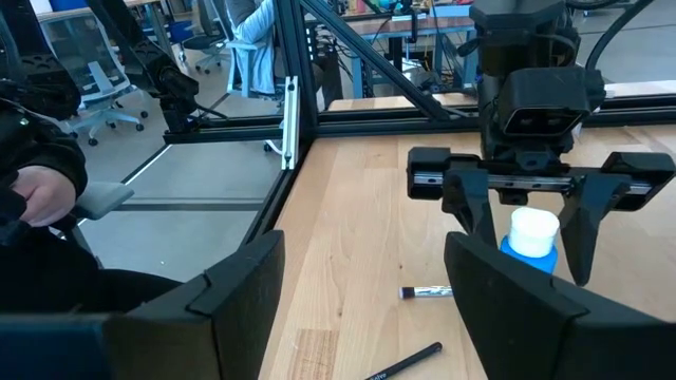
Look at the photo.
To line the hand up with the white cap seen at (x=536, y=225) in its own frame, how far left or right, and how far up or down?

4.5 inches right / 1.6 inches down

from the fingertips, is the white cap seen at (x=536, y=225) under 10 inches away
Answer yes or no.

yes

